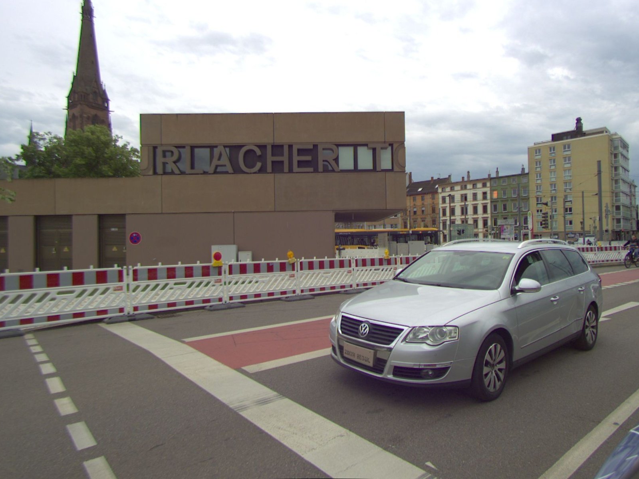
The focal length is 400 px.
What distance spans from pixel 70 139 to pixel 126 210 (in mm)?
50808

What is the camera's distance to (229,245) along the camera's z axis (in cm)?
1855

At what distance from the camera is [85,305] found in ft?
30.9

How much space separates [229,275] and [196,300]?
3.35 ft

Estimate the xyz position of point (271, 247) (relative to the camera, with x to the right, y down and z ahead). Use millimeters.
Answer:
(-2308, 359, 19115)

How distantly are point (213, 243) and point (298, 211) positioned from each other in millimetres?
4286

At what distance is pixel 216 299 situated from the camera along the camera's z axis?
9.41 meters

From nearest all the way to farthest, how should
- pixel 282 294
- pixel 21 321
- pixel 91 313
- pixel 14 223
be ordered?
1. pixel 21 321
2. pixel 91 313
3. pixel 282 294
4. pixel 14 223

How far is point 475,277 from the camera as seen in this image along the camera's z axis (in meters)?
5.70

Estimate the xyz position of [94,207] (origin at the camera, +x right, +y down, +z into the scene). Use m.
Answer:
(-10.70, -1.48, 19.00)

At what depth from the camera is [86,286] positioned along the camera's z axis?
791cm

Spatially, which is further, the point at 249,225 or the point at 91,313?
the point at 249,225

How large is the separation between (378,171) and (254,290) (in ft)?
32.6

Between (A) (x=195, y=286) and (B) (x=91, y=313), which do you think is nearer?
(B) (x=91, y=313)

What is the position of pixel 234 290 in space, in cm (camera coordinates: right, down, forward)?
(-254, 146, 1195)

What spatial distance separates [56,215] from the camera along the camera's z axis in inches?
757

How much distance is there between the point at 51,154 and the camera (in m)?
67.4

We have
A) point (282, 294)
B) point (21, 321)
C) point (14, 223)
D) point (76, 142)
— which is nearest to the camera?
point (21, 321)

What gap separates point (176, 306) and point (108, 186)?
42.4ft

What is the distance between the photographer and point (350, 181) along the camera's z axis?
19161 mm

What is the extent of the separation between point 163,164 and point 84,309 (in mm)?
13182

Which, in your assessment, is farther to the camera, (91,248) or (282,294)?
(91,248)

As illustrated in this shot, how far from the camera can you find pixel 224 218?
62.6 feet
